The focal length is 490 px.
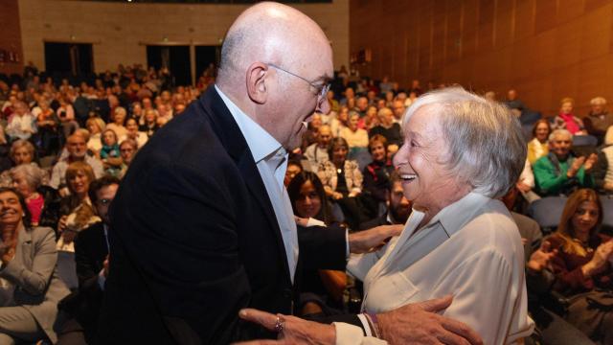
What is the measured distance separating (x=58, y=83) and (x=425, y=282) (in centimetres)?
1534

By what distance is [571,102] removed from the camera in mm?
8250

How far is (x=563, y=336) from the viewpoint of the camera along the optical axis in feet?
7.99

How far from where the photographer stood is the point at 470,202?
1306mm

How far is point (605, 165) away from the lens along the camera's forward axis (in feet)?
16.5

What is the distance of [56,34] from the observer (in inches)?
695

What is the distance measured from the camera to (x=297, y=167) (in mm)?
4297

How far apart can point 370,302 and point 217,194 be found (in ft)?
2.10

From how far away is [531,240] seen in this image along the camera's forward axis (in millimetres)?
3268

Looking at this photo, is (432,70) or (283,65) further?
(432,70)

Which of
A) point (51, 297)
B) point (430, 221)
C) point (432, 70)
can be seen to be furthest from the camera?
point (432, 70)

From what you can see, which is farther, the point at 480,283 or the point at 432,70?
the point at 432,70

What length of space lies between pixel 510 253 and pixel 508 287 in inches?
3.2

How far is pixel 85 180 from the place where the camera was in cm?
423

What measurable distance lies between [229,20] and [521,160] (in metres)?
19.2

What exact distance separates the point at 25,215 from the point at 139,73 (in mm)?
12467

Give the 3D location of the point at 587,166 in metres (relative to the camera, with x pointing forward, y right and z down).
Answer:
(5.06, 2.91, -0.06)

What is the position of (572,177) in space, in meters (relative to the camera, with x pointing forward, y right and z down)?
(5.12, 2.78, 0.06)

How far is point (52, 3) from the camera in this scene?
17.5 meters

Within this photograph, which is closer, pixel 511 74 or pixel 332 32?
pixel 511 74

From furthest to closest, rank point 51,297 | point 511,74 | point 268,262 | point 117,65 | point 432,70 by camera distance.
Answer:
point 117,65 → point 432,70 → point 511,74 → point 51,297 → point 268,262

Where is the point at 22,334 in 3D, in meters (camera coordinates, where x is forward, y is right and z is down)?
(2.69, -1.56, 0.89)

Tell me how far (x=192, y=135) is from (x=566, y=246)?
269cm
